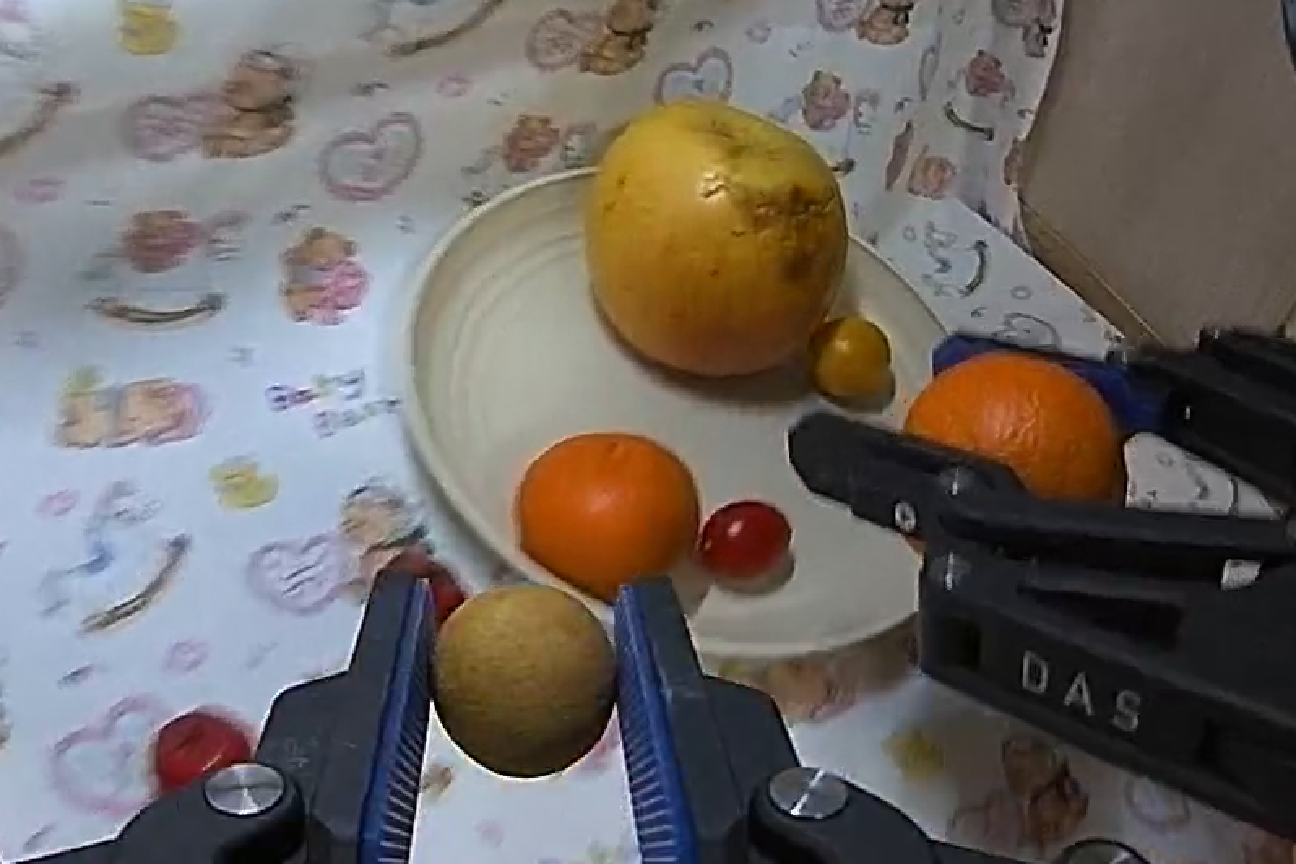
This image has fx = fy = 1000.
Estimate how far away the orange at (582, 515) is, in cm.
25.8
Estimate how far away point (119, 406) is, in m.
0.295
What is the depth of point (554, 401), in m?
0.317
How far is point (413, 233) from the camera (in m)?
0.342
